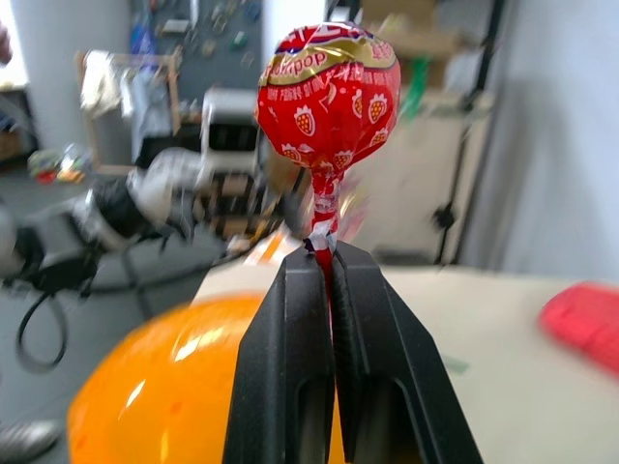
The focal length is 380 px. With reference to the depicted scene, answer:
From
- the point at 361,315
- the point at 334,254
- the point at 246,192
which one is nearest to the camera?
the point at 361,315

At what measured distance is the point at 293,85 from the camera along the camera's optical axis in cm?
9.3

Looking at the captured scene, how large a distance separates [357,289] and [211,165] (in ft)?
0.839

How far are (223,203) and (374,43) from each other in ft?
0.779

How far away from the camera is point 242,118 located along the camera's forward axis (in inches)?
11.36

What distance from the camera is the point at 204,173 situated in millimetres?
308

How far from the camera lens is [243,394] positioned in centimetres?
5.9

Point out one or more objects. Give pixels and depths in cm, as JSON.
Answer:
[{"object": "red lollipop", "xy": [328, 96], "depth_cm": 9.2}]

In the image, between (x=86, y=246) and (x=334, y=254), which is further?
(x=86, y=246)

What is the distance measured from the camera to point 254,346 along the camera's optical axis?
6.5cm

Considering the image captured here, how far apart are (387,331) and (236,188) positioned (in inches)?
10.36

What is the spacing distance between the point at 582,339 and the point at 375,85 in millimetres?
522

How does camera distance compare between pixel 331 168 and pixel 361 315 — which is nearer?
pixel 361 315

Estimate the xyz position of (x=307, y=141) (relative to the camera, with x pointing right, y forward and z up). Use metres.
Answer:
(0.001, 0.096, 0.022)

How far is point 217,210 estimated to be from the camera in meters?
0.319

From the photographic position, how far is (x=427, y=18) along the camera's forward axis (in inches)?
34.65

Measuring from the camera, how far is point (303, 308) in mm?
69

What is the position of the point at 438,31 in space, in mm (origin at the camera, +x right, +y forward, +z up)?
(315, 871, 460)
